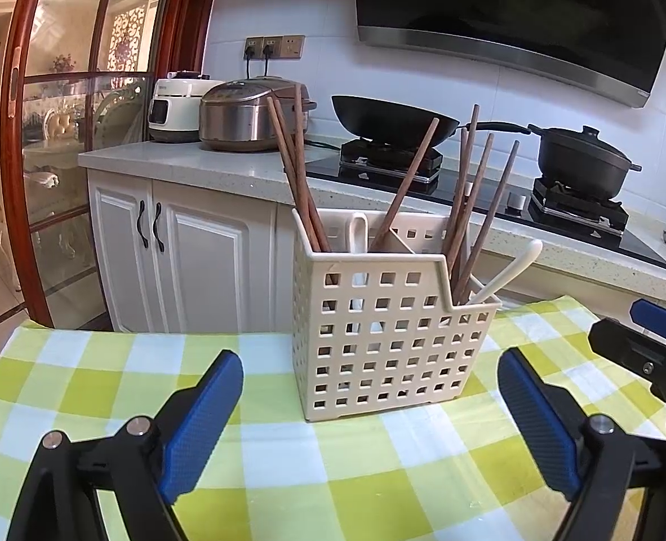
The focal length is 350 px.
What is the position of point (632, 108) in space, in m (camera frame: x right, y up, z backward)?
(0.912, 0.505, -0.683)

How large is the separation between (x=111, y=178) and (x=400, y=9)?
93.8 cm

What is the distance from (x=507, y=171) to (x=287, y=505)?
0.314 meters

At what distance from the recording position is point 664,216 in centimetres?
74.6

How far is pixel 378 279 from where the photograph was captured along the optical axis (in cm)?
20.2

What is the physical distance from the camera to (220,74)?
3.910ft

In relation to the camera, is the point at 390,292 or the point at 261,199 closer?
the point at 390,292

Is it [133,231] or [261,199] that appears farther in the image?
[133,231]

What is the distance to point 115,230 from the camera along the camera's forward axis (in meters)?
0.893

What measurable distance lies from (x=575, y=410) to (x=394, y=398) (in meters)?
0.203

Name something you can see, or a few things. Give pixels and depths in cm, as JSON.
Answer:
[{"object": "caddy", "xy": [389, 336], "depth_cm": 22.6}]

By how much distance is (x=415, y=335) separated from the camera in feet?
0.757

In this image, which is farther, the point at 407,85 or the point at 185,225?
the point at 407,85

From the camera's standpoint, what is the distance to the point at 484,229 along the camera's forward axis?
26.8 cm

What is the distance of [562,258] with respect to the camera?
1.440ft

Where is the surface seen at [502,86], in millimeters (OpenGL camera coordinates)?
(497, 556, -847)

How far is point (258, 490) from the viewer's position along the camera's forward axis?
194 mm

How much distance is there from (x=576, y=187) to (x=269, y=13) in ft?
3.896
